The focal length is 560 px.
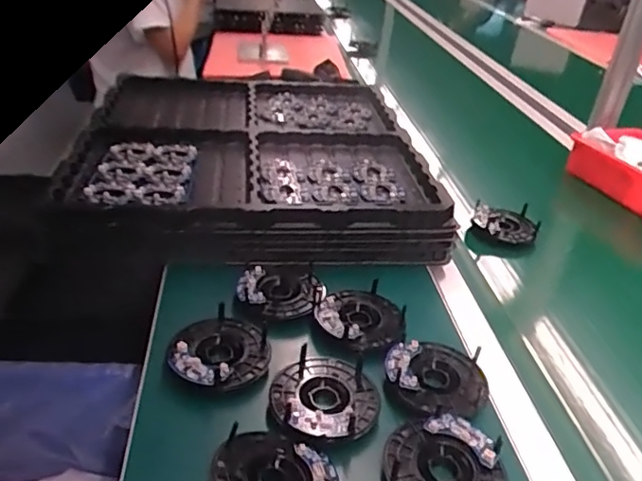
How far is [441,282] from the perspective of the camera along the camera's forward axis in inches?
30.48

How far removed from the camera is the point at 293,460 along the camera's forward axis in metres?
0.476

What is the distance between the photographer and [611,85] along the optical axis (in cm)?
118.0

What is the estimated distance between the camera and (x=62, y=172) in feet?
2.387

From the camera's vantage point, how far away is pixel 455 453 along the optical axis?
486mm

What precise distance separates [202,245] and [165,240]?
0.152ft

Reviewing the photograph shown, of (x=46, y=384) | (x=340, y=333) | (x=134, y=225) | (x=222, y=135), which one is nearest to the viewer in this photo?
(x=340, y=333)

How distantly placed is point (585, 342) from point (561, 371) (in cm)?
91.9

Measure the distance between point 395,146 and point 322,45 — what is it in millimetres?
1128

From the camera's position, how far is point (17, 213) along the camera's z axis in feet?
2.321

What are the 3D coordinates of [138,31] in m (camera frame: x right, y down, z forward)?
(-0.445, -0.509, 1.363)

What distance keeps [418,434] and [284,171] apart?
45.8cm

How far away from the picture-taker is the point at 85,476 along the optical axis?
884 millimetres

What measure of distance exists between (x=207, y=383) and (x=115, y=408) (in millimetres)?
344

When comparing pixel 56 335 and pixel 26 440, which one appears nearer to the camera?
pixel 26 440

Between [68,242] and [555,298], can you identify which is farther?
[555,298]

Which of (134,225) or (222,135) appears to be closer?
(134,225)

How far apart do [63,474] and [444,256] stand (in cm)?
68.1

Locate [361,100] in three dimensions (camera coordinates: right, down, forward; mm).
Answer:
(82, -286, 1143)

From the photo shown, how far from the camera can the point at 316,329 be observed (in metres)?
0.625

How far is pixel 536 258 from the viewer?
1378 millimetres

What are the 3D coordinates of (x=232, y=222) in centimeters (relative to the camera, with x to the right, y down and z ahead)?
(-11.1, -2.3, 70.3)

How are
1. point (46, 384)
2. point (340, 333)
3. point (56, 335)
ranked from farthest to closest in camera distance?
point (56, 335) > point (46, 384) > point (340, 333)
